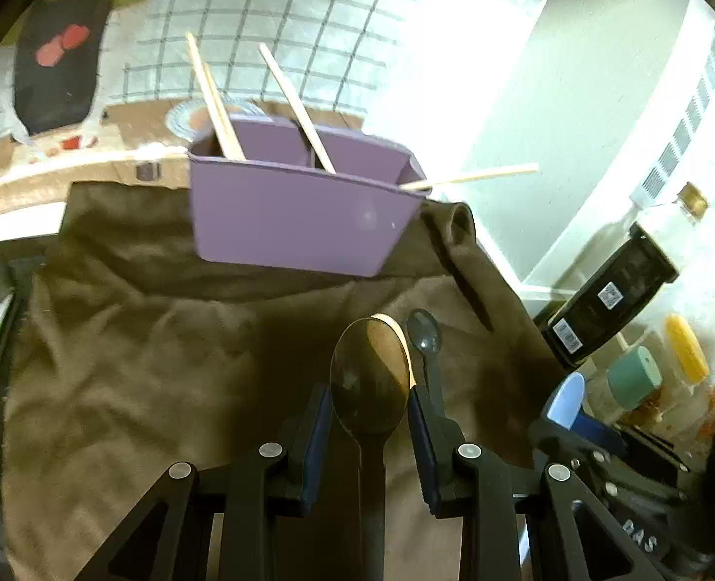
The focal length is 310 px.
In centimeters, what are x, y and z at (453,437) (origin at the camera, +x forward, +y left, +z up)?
(8.1, -2.9, -4.4)

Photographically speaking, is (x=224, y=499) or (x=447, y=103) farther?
(x=447, y=103)

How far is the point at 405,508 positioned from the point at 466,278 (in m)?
0.219

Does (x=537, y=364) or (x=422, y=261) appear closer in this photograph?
(x=537, y=364)

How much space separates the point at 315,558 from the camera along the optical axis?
12.2 cm

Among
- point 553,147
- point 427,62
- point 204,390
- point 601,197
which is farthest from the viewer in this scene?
point 427,62

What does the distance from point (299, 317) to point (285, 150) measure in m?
0.147

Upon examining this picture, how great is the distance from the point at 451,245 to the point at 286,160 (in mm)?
183

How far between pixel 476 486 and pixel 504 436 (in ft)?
0.637

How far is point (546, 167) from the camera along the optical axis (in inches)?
9.82

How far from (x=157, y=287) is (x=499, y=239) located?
1.140 ft

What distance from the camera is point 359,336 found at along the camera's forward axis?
125 millimetres

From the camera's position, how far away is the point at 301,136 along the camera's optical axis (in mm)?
241

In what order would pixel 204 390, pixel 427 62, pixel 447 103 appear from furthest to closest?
pixel 447 103
pixel 427 62
pixel 204 390

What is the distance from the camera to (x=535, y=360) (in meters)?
0.238

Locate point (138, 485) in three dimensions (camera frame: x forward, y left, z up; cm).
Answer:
(11.6, 13.1, -11.0)

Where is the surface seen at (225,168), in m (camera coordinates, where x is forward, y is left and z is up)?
(0.181, 0.089, 0.083)

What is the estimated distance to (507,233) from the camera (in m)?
0.309

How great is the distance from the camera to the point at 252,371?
19.3 centimetres

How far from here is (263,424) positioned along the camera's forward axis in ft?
0.565

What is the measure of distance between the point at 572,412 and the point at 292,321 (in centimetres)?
21.1

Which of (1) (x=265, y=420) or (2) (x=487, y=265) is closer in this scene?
(1) (x=265, y=420)

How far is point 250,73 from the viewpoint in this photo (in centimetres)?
24.2
